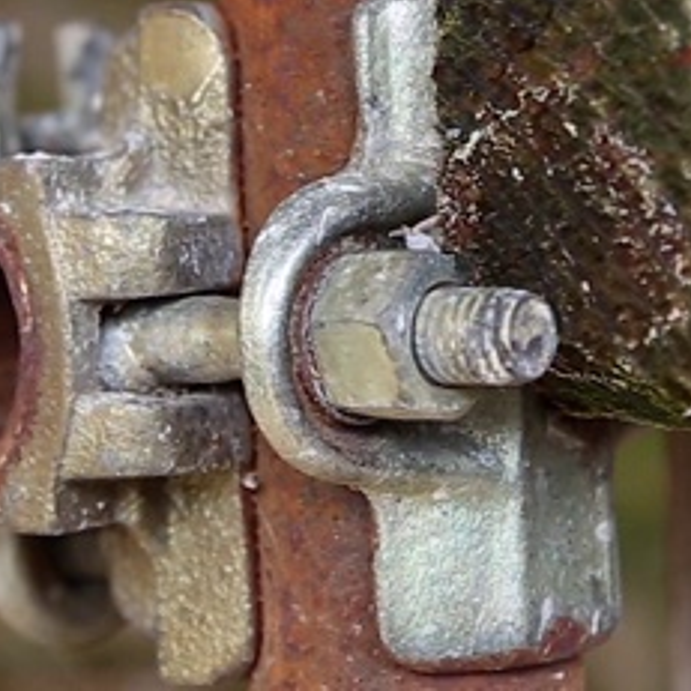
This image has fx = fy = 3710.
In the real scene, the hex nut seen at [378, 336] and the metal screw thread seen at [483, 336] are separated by 1.8 centimetres, point to point.
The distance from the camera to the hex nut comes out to 54.8 centimetres.
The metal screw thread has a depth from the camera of 53.8 centimetres.
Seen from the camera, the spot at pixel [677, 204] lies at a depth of 53.3 centimetres.
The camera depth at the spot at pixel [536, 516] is 58.5 centimetres.
